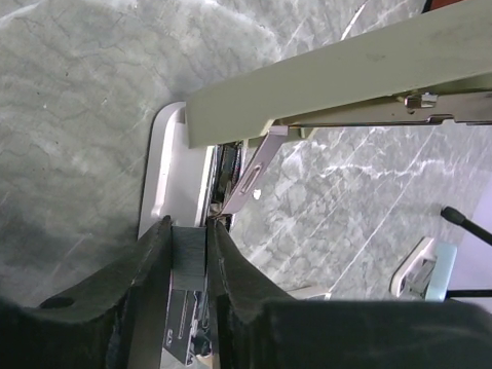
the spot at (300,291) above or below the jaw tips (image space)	Below.
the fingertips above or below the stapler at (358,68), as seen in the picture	Below.
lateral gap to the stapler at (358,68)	Right: 0.043 m.
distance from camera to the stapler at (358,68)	0.095 m.
